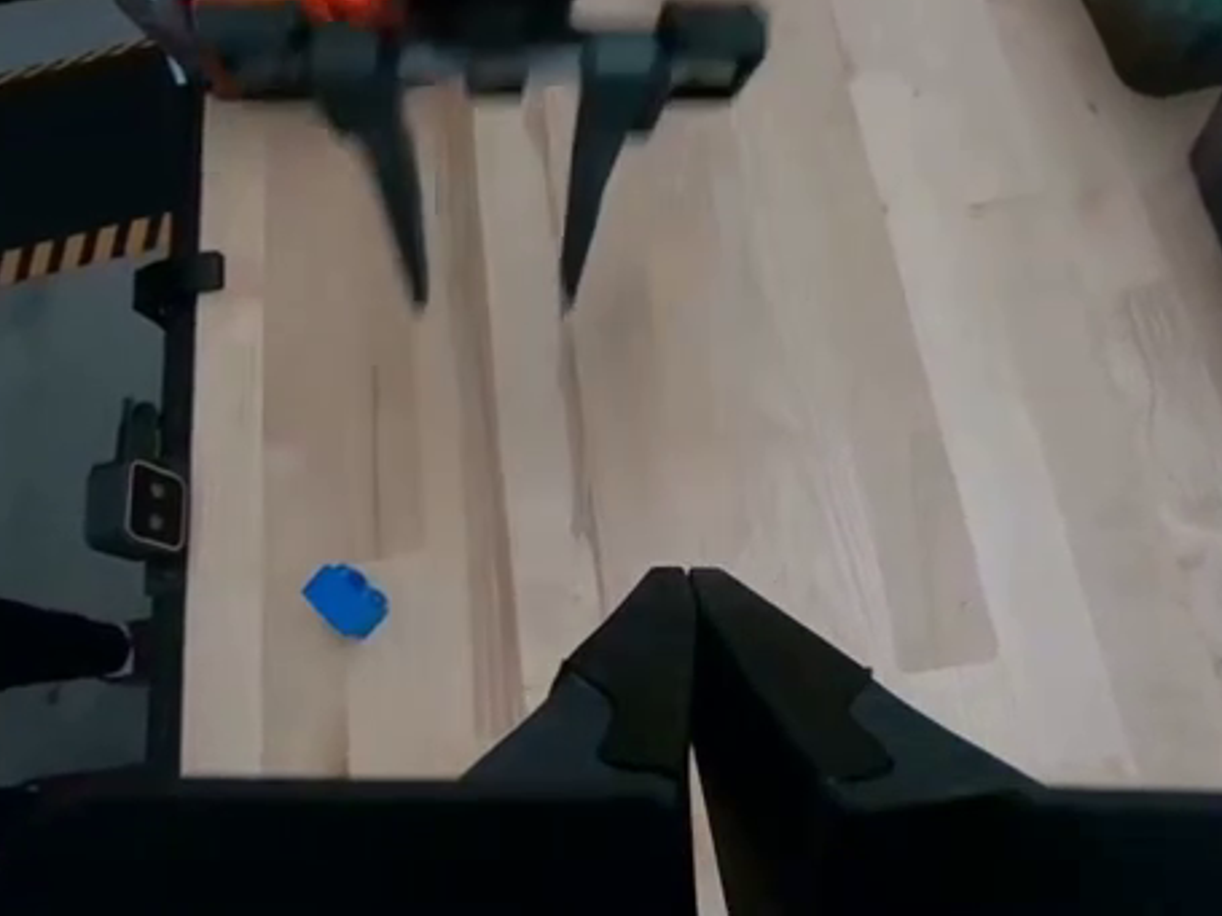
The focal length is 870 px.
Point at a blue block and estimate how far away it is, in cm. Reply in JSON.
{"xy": [347, 600], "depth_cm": 43.6}
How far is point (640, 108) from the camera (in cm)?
28.6
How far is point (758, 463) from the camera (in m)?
0.464
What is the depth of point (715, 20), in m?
0.279
